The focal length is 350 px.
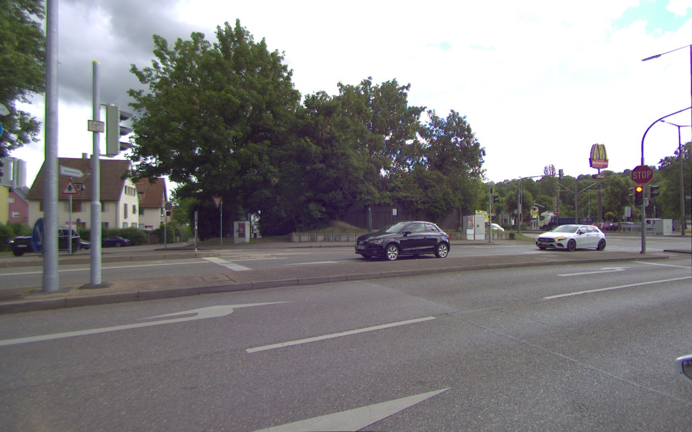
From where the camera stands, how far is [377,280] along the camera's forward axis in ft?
26.7

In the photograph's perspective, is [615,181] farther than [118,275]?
Yes

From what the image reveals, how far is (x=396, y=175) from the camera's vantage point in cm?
2495

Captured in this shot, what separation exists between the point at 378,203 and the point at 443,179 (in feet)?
19.0

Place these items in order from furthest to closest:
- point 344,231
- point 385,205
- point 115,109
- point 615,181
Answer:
point 615,181, point 385,205, point 344,231, point 115,109

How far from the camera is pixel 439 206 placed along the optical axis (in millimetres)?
25692

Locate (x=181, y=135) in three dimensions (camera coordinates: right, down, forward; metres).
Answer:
(-11.22, -5.37, 23.74)

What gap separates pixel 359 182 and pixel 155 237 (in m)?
41.6

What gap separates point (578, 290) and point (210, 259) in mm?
9977

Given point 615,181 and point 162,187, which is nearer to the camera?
point 615,181

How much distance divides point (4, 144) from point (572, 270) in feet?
102

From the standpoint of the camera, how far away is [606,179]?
2395 inches

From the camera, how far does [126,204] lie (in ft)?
183

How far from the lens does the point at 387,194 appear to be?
24791 millimetres

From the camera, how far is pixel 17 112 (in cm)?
2137

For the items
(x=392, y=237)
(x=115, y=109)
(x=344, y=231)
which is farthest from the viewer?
(x=344, y=231)

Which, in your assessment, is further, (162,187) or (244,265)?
(162,187)

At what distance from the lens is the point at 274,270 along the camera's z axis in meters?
8.26

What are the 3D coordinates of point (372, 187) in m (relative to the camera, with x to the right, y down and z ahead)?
(1.59, -2.03, 24.03)

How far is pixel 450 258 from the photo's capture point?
11.4 m

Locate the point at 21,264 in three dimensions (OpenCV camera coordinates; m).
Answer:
(-9.06, 1.23, 9.84)

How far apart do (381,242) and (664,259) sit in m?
11.6

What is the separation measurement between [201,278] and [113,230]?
170 feet
